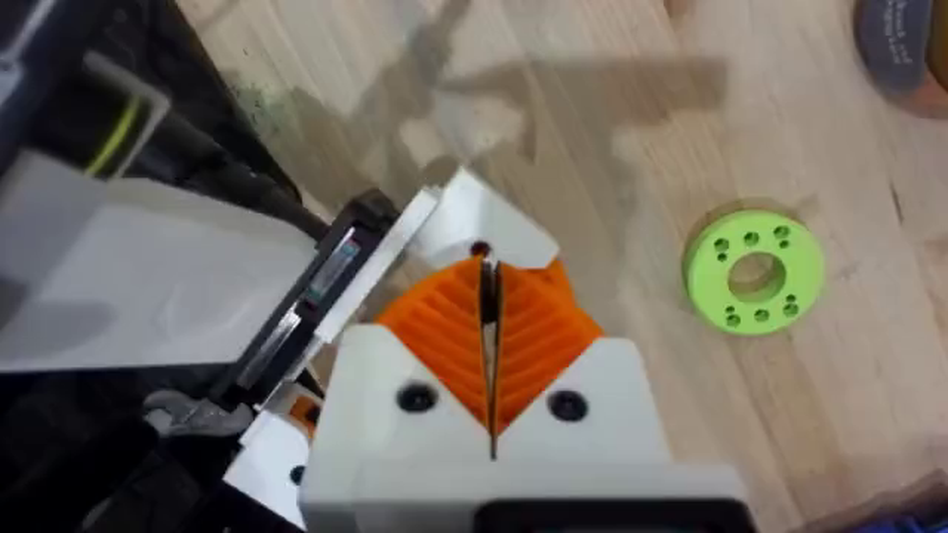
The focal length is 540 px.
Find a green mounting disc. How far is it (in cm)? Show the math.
Pixel: (756, 305)
Edges: (685, 272), (822, 272)
Size in pixels = 822 − 685 = 137 px
True size ≈ 8.9 cm
Depth = focal length × true size ÷ size in pixels = 540 × 8.9 ÷ 137 = 35.1 cm
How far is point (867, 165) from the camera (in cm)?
35.8
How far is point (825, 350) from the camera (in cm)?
40.0
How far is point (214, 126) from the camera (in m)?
0.376
